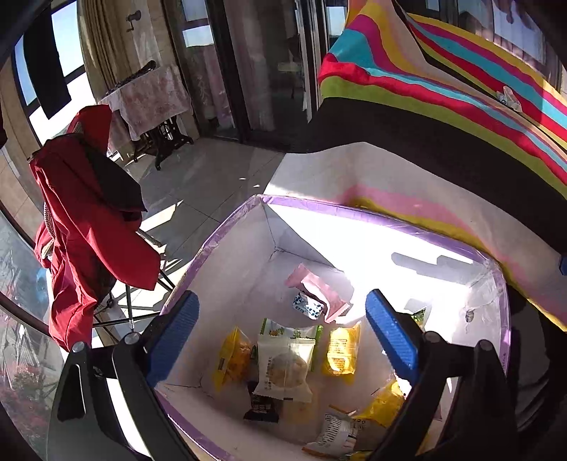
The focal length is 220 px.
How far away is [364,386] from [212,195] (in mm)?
1127

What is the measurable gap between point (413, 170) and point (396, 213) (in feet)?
0.243

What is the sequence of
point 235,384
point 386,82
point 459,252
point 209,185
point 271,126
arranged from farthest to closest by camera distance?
point 271,126 → point 209,185 → point 235,384 → point 459,252 → point 386,82

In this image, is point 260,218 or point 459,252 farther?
point 260,218

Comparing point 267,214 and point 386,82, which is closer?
point 386,82

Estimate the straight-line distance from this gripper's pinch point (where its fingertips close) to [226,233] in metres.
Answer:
0.120

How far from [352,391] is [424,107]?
0.928 ft

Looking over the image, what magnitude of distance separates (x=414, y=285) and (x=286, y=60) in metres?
1.264

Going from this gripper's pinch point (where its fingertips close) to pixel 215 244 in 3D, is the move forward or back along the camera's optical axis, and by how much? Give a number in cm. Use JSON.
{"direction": "forward", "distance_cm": 9.0}

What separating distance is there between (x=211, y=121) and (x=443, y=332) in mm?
1958

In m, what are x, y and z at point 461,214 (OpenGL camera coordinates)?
(0.149, 0.015, -0.137)

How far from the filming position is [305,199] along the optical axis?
228 mm

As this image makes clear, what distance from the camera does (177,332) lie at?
0.078 metres

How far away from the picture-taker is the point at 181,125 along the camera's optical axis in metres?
1.477

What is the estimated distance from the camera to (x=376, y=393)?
185 mm

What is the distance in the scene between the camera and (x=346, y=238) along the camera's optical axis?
24.7 centimetres

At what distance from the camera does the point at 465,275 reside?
187mm

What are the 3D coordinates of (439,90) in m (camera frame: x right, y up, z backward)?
(0.172, 0.157, -0.155)

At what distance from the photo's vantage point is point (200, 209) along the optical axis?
1.089 metres

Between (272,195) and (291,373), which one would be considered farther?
(272,195)

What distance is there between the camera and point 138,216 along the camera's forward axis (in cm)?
47.7

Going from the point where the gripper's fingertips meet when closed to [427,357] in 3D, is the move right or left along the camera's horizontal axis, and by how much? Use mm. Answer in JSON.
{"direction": "right", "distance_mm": 51}

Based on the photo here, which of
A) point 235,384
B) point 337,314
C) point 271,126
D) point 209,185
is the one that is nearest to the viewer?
point 235,384

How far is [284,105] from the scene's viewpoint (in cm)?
119.5

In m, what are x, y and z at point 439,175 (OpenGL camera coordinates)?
(0.103, 0.038, -0.114)

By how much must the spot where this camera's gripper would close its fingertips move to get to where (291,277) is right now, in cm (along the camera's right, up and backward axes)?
(1.1, -2.3, -15.0)

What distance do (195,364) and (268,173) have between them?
3.613 ft
